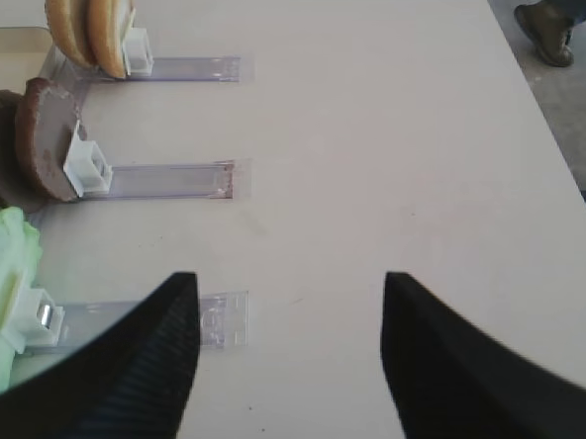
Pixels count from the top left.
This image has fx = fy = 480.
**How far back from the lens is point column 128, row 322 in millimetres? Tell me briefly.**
Maybe 92 millimeters.

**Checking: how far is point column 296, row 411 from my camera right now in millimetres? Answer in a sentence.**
I'd estimate 302 millimeters.

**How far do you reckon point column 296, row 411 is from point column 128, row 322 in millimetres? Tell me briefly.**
Roughly 234 millimeters in a straight line.

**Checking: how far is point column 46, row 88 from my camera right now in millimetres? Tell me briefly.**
Roughly 336 millimeters.

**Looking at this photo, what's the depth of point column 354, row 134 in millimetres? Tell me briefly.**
Roughly 443 millimeters.

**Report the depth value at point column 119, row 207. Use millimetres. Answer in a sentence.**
The camera is 390 millimeters from point column 119, row 207.

